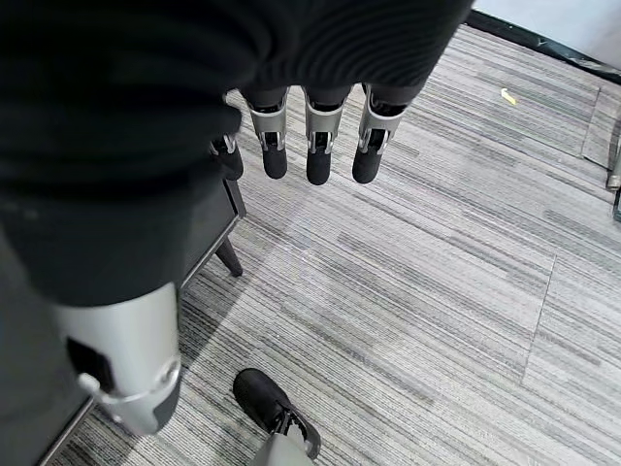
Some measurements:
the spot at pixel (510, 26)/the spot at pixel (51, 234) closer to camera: The spot at pixel (51, 234).
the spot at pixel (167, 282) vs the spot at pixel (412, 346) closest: The spot at pixel (167, 282).
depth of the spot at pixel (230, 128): 6.7 centimeters.
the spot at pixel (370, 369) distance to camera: 57.0 centimeters.
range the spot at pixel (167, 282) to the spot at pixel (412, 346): 60.1 centimeters.
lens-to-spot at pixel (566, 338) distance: 59.0 centimeters.
